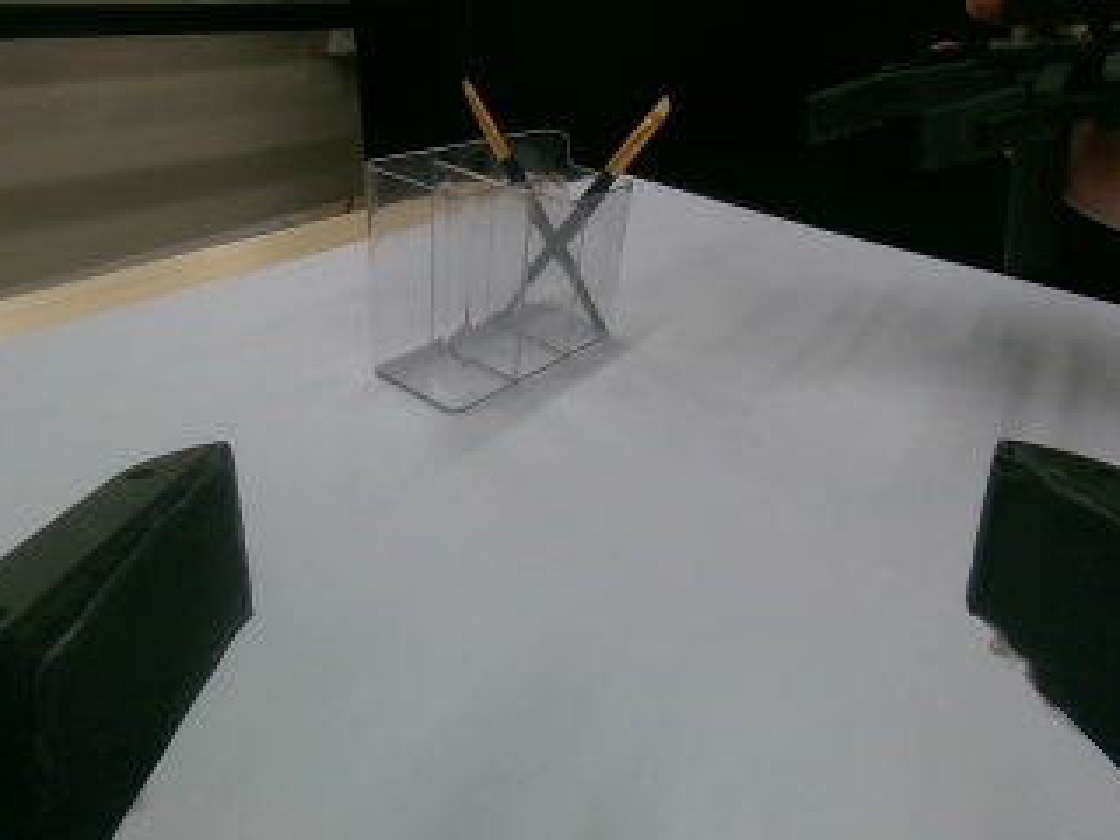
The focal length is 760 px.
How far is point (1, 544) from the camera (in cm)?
25.3
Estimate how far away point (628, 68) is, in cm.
105.4
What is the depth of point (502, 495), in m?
0.298
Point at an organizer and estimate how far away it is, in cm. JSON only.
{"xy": [491, 250], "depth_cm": 31.3}
